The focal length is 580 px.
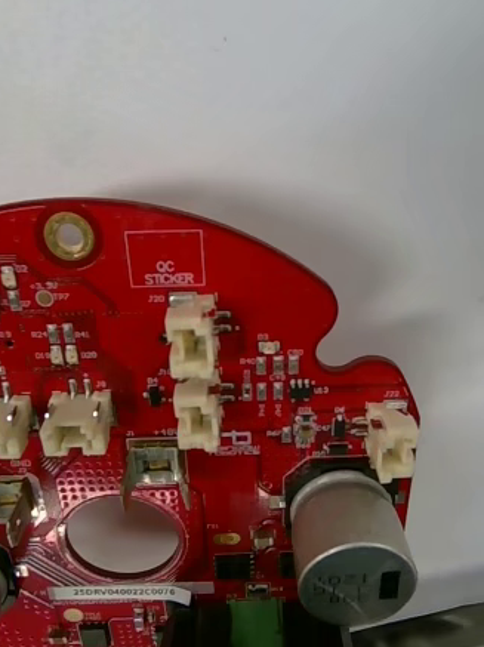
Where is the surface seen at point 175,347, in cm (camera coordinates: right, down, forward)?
(-0.9, 0.3, 7.9)

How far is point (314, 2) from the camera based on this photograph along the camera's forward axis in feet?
0.260

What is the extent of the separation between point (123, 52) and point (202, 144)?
0.053ft

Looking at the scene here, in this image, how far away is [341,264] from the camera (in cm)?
9.4

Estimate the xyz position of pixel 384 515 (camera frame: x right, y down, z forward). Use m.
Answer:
(0.021, 0.028, 0.082)

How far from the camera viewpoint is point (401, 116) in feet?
0.278

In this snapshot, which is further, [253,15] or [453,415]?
[453,415]

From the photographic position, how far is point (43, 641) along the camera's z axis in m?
0.106

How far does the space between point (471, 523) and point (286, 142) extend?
0.083 m

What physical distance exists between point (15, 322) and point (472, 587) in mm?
108

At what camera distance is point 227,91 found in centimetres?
8.4

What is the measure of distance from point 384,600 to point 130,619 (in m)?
0.048

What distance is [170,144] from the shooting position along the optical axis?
8.7 centimetres

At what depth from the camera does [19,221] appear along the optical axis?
7.8 centimetres

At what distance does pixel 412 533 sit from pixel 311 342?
0.186ft

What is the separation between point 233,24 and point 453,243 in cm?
4.6

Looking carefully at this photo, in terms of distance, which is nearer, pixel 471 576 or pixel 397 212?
pixel 397 212

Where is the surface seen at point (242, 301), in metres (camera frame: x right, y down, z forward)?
(0.000, -0.003, 0.083)

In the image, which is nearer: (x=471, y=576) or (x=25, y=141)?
(x=25, y=141)

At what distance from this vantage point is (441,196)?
0.292ft

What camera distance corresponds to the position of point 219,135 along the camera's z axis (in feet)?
0.284
